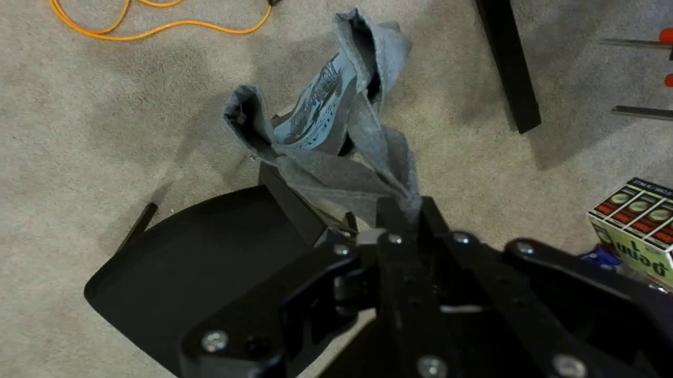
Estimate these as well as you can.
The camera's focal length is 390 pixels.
How far is the spot at (455, 169) from where the picture was taken?
Approx. 132.0 centimeters
What's the extra depth of the spot at (453, 76) beyond the spot at (210, 213)?
Approx. 46.1 centimeters
Measure how far the spot at (325, 52) and the spot at (70, 339) are from each other.
Approx. 123.7 centimeters
camera to the spot at (38, 180) distance pls
Approx. 108.8 centimeters
What's the spatial distance between the spot at (38, 180) and the spot at (455, 169)?
Approx. 127.0 centimeters
90 centimeters: is the spot at (70, 339) farther than that from the camera? (Y/N)
Y
